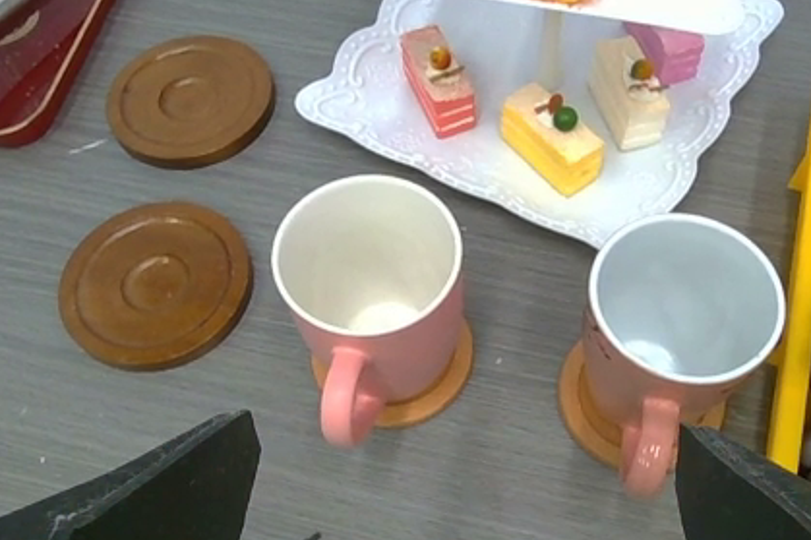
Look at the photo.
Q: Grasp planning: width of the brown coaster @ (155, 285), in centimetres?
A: About 10.8 cm
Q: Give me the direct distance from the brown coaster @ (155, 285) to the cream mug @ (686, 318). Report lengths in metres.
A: About 0.297 m
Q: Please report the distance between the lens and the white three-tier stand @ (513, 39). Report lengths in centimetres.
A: About 52.5 cm
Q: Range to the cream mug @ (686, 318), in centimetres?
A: About 37.9 cm
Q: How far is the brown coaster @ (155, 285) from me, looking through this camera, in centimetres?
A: About 43.7 cm
